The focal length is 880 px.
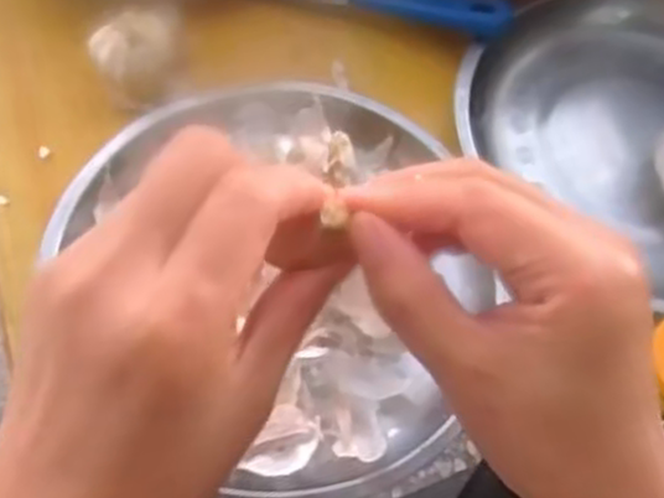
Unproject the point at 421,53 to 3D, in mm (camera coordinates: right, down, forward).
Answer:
(45, -99, 432)

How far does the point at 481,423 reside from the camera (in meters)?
0.245

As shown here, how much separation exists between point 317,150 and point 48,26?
0.156 metres

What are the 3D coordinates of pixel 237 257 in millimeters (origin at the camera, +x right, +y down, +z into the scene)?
(-23, 1, 216)

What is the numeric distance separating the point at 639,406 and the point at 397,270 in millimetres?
75

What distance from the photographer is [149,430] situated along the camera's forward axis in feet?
0.710

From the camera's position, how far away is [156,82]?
40.3 cm

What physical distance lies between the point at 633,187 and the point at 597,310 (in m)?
0.214

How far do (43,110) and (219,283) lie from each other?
0.236 metres

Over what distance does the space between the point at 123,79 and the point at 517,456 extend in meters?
0.246

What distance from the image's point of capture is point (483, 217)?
232mm

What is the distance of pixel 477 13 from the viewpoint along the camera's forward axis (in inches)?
16.76

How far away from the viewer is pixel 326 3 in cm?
44.2

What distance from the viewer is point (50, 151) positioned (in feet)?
1.312

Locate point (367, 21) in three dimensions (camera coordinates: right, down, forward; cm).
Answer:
(1.8, -11.7, 44.0)

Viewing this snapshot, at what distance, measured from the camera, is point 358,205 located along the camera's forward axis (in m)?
0.250

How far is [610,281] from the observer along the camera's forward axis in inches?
8.84

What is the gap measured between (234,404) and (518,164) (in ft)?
0.755
